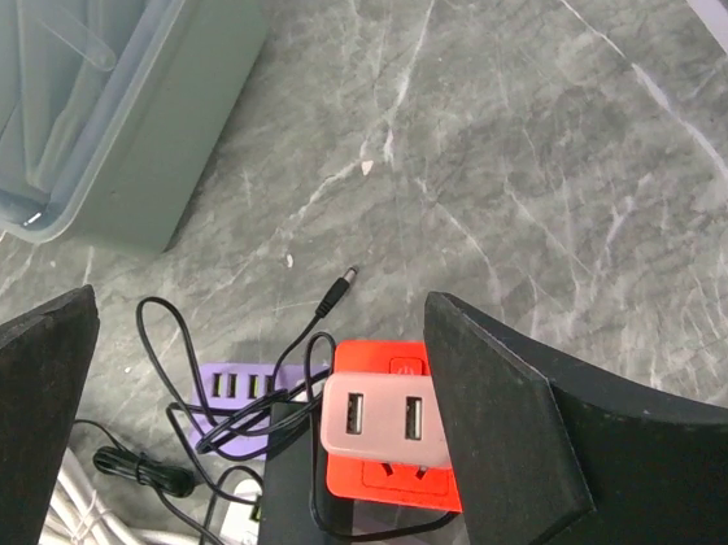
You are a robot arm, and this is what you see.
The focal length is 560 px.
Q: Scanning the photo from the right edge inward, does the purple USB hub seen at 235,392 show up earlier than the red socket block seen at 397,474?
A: no
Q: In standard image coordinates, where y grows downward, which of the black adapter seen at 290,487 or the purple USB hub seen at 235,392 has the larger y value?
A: the black adapter
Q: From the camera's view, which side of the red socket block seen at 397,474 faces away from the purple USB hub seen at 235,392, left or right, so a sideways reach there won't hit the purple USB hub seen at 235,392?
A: right
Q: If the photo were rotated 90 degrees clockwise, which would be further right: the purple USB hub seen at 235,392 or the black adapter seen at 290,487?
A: the purple USB hub
